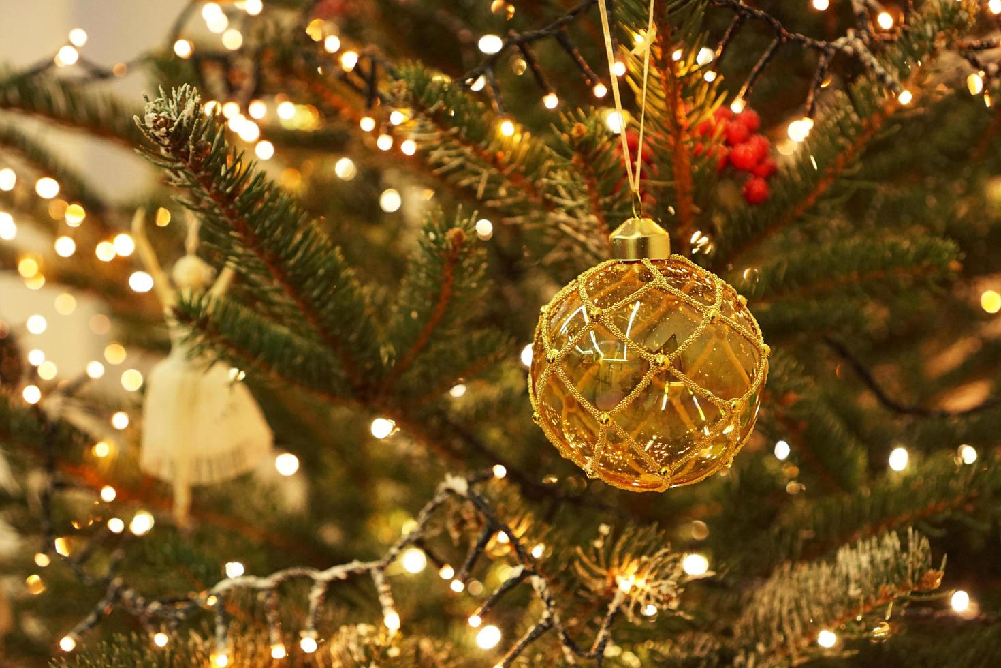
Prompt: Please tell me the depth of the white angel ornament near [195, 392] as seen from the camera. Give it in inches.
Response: It's roughly 22.3 in from the lens.

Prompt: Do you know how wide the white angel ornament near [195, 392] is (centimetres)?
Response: That'd be about 4.8 cm.

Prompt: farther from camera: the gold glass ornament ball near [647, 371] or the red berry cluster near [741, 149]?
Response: The red berry cluster is further away.

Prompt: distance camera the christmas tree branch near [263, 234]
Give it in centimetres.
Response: It's roughly 44.0 cm from the lens.

